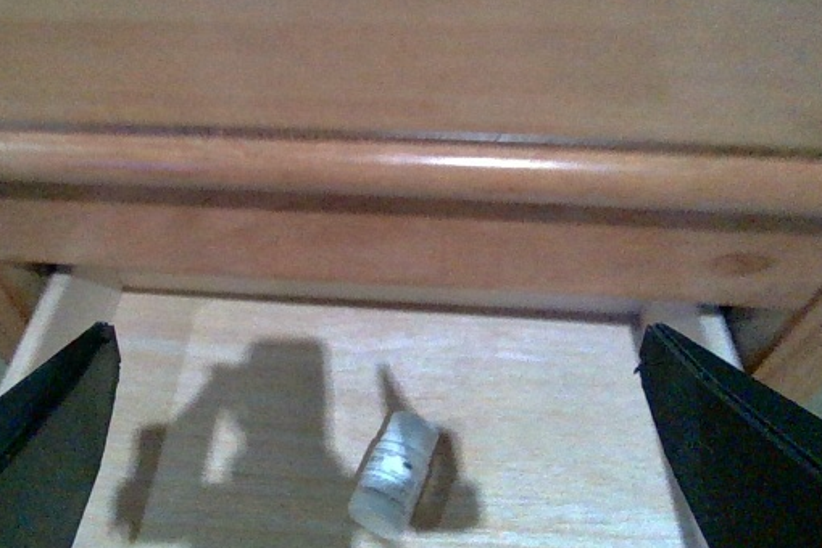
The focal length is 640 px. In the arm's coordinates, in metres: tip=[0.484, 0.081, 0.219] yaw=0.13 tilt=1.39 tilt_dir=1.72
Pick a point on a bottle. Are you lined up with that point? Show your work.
Bottle: at (395, 471)
Where the gripper would land if lowered vertically: (380, 513)
Offset right in the image ≈ 0.010 m
Offset up in the image ≈ 0.090 m
Image right, in the arm's axes = (cos(yaw), sin(yaw)) = (cos(0.13), sin(0.13)) = (0.992, 0.130)
Image up, in the arm's axes = (-sin(yaw), cos(yaw)) = (-0.130, 0.992)
Move = offset right · image right + offset up · image up = 0.010 · (0.992, 0.130) + 0.090 · (-0.130, 0.992) = (-0.002, 0.091) m
New position = tip + move = (0.484, 0.081) + (-0.002, 0.091) = (0.482, 0.172) m
Length of the move = √((-0.002)² + 0.091²) = 0.091 m
Lined up (within 0.02 m)? 0.091 ≥ 0.02, so no
